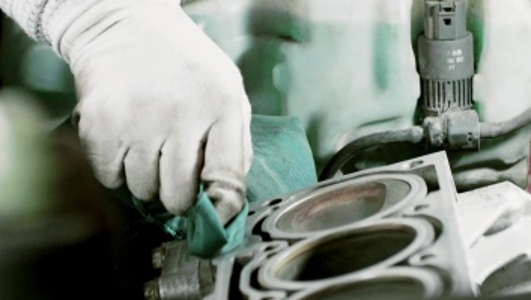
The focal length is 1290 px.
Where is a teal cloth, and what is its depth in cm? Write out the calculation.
Pixel: (262, 184)
Edges: (175, 238), (306, 139)
Size in pixels = sqrt((306 - 175)^2 + (238 - 139)^2) = 164 px
Physical size ≈ 10.4 cm
Distance = focal length * physical size / size in pixels = 1290 * 10.4 / 164 = 81.8 cm
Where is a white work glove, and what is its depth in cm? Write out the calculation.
Pixel: (158, 103)
Edges: (101, 0), (224, 220)
Size in pixels = sqrt((224 - 101)^2 + (220 - 0)^2) = 252 px
Physical size ≈ 14.5 cm
Distance = focal length * physical size / size in pixels = 1290 * 14.5 / 252 = 74.2 cm
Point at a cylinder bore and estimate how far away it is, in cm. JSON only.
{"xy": [357, 294], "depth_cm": 64.9}
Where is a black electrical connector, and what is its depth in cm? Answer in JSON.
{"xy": [446, 45], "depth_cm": 88.2}
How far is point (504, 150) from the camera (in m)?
0.934
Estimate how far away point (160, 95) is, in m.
0.740
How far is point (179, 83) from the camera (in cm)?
74.5
